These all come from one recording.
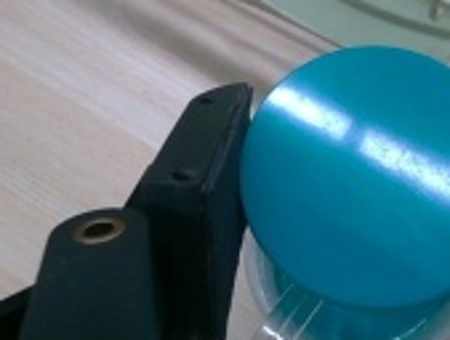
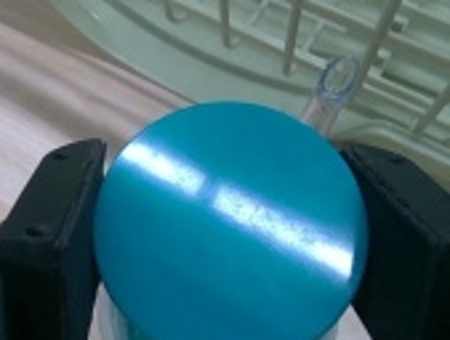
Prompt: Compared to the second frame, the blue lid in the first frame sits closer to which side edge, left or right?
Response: right

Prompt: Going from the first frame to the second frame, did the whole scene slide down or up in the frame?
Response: down

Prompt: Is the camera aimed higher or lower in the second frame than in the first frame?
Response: higher

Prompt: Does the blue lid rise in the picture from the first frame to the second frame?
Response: no

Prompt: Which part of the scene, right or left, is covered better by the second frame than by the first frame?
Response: right

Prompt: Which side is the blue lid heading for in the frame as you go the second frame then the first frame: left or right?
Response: right

